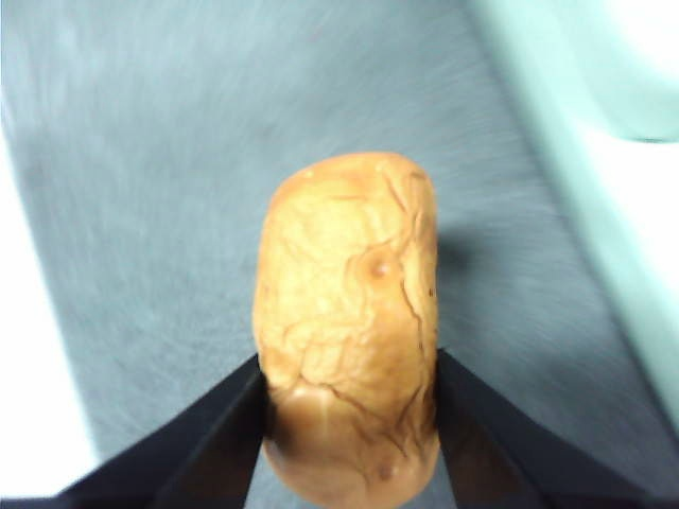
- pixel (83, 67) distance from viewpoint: 20.2 centimetres.
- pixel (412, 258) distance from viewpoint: 10.2 centimetres.
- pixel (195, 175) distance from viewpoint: 19.6 centimetres.
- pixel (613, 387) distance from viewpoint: 18.5 centimetres.
